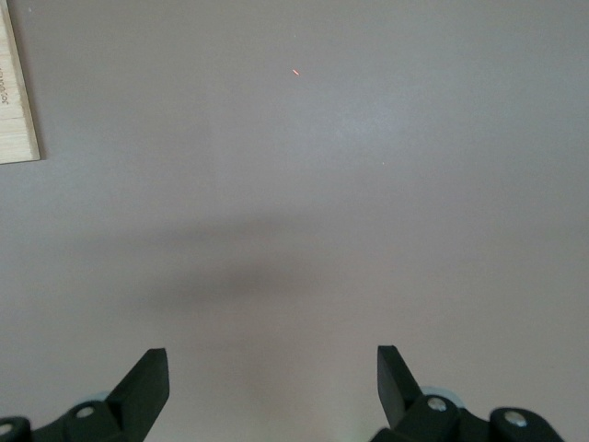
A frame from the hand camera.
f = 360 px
The spot at (352, 363) has a depth from the camera of 61 cm.
The estimated depth of the spot at (434, 157) from the camera is 55 cm.
The camera sees the spot at (353, 277) at a depth of 59 cm.
The camera depth at the spot at (204, 60) is 54 cm.
Along the camera's viewing axis, the spot at (510, 195) is 56 cm out.
Looking through the camera, the spot at (130, 67) is about 54 cm away.
Relative to the camera, the spot at (553, 203) sits at a depth of 56 cm.
